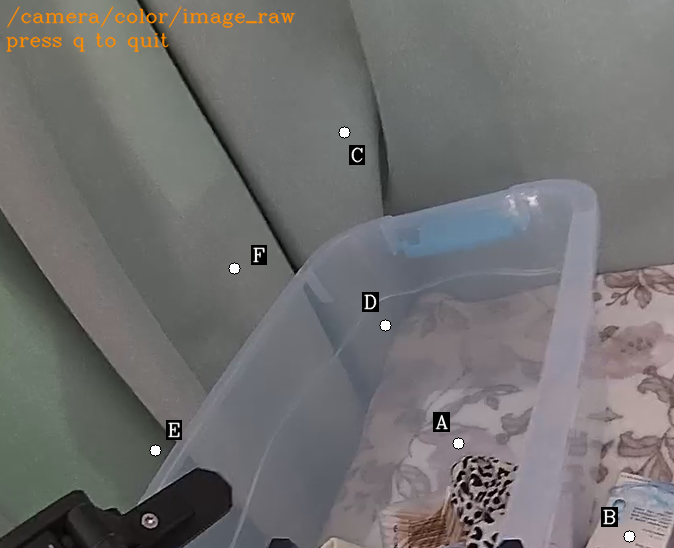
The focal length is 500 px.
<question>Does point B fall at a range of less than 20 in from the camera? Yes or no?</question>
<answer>yes</answer>
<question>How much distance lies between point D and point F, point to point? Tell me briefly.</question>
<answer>Roughly 5.2 in in a straight line.</answer>
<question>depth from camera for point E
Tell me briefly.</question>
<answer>Somewhere near 15.4 in.</answer>
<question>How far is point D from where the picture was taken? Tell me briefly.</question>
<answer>Maybe 16.1 in.</answer>
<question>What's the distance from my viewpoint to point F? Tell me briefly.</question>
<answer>Close to 15.4 in.</answer>
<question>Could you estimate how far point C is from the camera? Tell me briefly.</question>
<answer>Maybe 15.7 in.</answer>
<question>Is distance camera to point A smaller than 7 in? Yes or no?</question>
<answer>no</answer>
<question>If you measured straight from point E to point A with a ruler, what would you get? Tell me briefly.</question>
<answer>Around 10.2 in.</answer>
